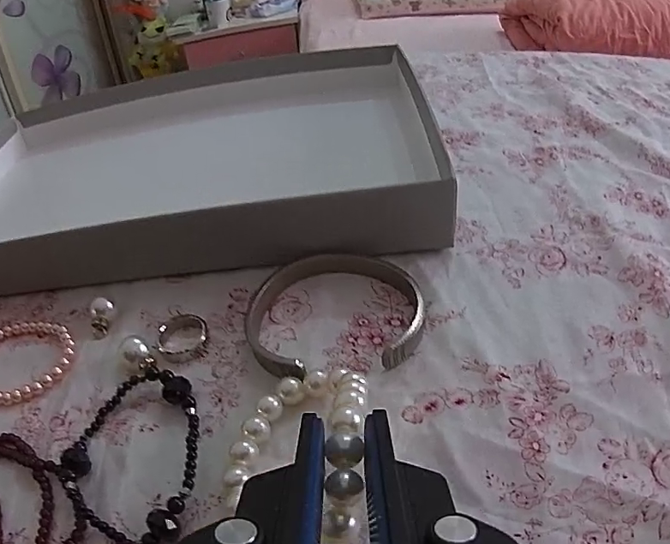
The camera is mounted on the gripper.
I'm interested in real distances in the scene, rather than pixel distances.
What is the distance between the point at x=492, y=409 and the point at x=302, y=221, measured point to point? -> 4.1 inches or so.
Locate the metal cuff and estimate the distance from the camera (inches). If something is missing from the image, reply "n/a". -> x=336, y=308, 8.2 inches
